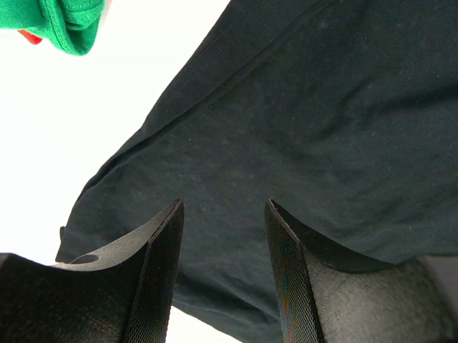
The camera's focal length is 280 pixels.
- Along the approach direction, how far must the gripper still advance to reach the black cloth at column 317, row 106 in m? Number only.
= 0.072
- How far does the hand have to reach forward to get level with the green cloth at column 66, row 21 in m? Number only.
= 0.078
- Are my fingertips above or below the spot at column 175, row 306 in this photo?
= above
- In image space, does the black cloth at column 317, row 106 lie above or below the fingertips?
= above
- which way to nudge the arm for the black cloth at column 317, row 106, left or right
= right
